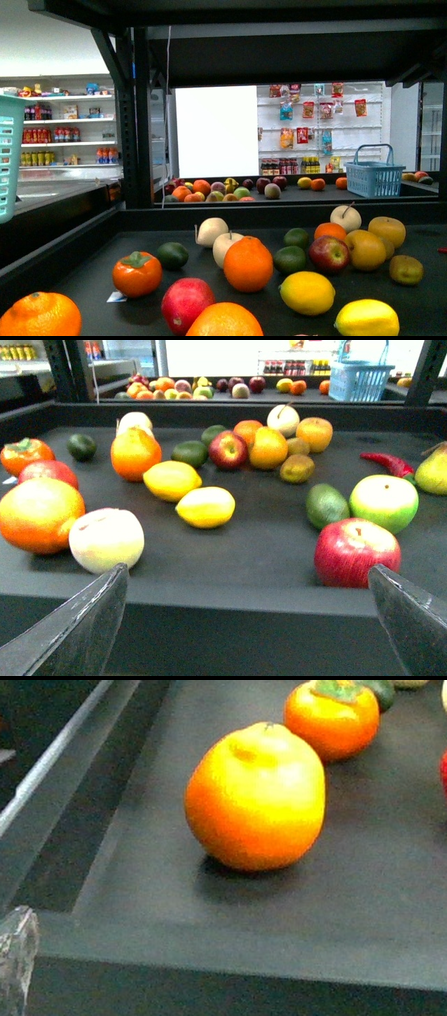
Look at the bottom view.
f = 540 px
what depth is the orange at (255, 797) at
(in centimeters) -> Around 31.2 cm
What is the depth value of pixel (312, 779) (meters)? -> Around 0.329 m
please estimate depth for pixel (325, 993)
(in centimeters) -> Around 19.6 cm
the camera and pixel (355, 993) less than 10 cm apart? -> Nope
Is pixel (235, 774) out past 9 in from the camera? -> Yep
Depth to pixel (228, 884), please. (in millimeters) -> Around 336 mm
